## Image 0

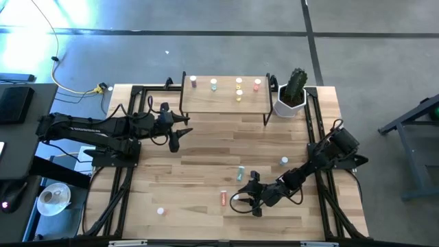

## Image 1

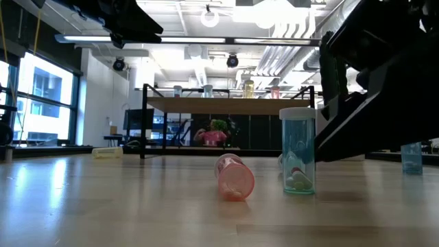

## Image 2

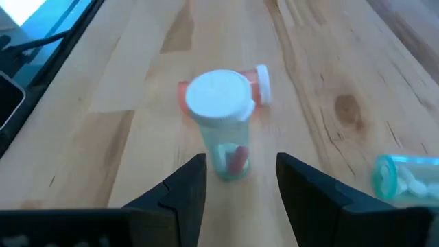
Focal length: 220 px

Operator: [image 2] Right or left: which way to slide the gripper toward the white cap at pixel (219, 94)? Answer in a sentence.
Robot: The answer is left.
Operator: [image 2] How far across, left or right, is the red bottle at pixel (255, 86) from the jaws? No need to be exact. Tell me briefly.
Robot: Roughly 1 cm right for the red bottle at pixel (255, 86).
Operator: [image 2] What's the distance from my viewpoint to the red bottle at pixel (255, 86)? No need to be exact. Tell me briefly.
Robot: Somewhere near 15 cm.
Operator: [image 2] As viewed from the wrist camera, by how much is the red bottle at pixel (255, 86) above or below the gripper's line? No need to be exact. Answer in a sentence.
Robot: Go 3 cm up.
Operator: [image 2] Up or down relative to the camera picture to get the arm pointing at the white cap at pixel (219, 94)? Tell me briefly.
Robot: Up, in the image.
